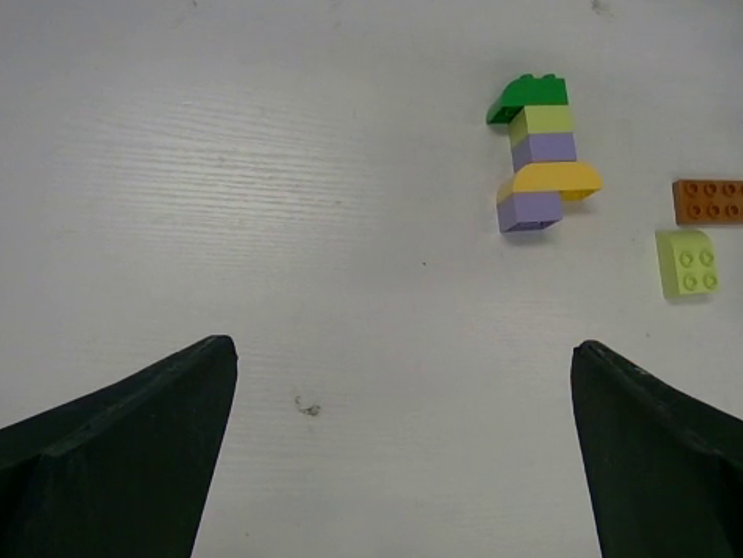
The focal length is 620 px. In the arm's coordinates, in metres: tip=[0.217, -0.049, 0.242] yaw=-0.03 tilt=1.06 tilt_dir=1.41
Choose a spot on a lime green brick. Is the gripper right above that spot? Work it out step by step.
Lime green brick: pixel (687, 260)
Spot straight below the gripper: (324, 370)
Error right in the picture ~ 0.241 m
Error up in the picture ~ 0.078 m
Picture right, in the arm's axes = (cos(yaw), sin(yaw)) = (cos(-0.03), sin(-0.03)) = (1.000, -0.030)
Picture up, in the arm's axes = (-sin(yaw), cos(yaw)) = (0.030, 1.000)
Move = error right * picture right + error up * picture up = 0.241 * (1.000, -0.030) + 0.078 * (0.030, 1.000) = (0.243, 0.071) m
New position = tip + move = (0.217, -0.049) + (0.243, 0.071) = (0.460, 0.022) m
Distance to move = sqrt(0.243**2 + 0.071**2) = 0.253 m
Lined up (within 0.02 m)? 0.253 >= 0.02, so no
